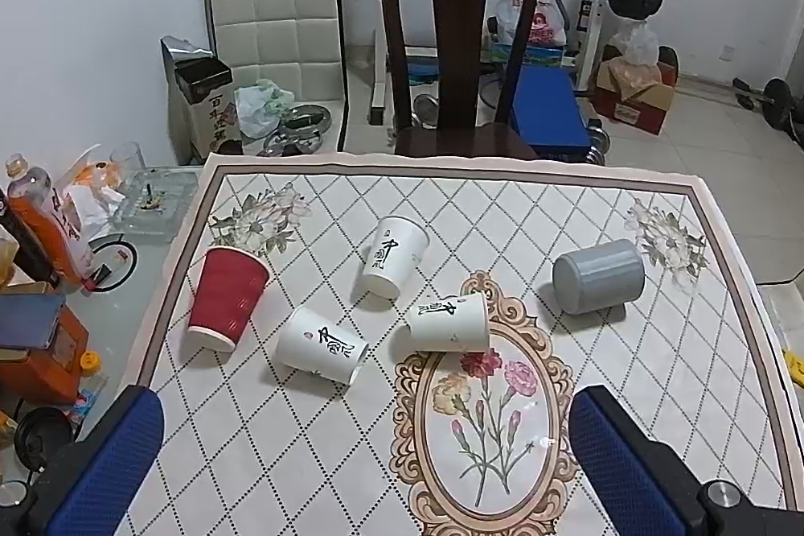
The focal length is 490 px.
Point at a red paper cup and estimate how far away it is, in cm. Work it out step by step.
Position in the image: (231, 281)
Endpoints: (208, 347), (243, 250)
Span in the image = sqrt((243 - 208)^2 + (347 - 250)^2) = 103 px
Real span: about 12.3 cm
Distance from the camera = focal length * real span / span in the image = 490 * 12.3 / 103 = 58.5 cm
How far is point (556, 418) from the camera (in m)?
0.501
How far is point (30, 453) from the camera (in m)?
0.464
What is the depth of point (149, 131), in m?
1.080
